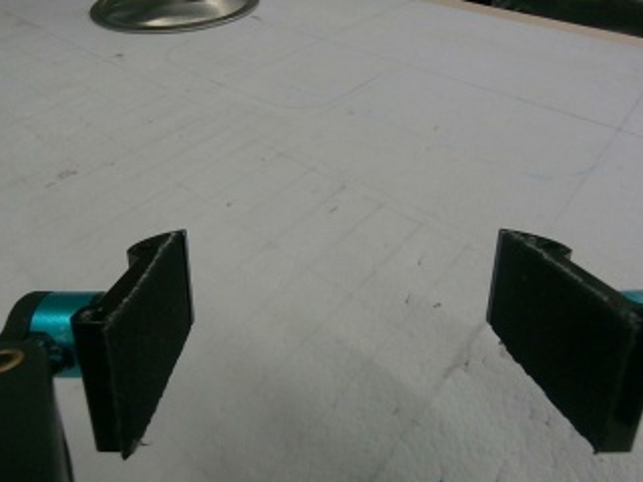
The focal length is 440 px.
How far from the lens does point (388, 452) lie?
0.113 meters

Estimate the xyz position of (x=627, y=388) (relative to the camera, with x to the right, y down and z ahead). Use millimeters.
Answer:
(46, 22, 69)

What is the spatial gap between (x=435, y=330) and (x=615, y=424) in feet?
0.233

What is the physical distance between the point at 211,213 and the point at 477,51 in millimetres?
230

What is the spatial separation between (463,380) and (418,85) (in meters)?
0.194

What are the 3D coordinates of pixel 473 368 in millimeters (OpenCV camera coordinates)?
(44, 38, 131)

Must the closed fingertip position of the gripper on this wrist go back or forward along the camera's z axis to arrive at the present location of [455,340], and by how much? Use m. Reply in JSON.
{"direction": "forward", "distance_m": 0.025}

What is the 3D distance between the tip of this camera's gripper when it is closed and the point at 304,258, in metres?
0.050

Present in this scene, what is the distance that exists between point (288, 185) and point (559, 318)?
133 mm

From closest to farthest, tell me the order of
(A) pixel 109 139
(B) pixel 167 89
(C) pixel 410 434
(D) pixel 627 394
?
(D) pixel 627 394
(C) pixel 410 434
(A) pixel 109 139
(B) pixel 167 89

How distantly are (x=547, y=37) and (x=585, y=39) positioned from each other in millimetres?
25

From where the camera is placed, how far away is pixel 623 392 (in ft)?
0.226

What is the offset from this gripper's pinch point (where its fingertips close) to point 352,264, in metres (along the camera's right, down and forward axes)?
(0.009, 0.002, 0.048)

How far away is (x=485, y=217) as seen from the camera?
0.590 feet

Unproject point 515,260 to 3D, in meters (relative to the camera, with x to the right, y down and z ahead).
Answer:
(0.041, 0.004, 0.094)

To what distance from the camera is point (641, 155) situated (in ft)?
0.698

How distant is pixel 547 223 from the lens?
0.178 metres

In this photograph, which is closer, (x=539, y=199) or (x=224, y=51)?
(x=539, y=199)

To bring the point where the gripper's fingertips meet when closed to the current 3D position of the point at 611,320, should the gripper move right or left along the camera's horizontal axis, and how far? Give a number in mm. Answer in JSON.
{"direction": "right", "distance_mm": 43}

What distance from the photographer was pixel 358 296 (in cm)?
15.0

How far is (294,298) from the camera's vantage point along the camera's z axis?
0.488ft

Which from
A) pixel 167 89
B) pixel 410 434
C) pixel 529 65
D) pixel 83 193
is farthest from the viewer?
pixel 529 65

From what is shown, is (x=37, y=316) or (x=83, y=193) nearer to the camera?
(x=37, y=316)

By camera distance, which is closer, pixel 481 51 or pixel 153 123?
pixel 153 123

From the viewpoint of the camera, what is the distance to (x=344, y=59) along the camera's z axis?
0.295m

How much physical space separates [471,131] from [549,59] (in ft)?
0.386

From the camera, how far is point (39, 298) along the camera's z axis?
0.074m
